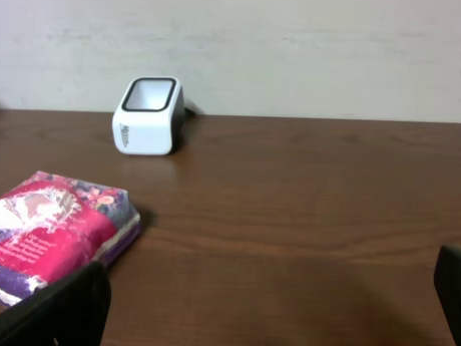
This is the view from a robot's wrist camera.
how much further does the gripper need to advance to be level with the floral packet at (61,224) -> 156 mm.
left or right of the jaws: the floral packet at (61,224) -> Left.
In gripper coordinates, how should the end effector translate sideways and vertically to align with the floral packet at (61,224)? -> 172 mm to the left and 90 mm down.
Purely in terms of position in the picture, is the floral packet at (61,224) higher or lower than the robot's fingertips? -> Higher.
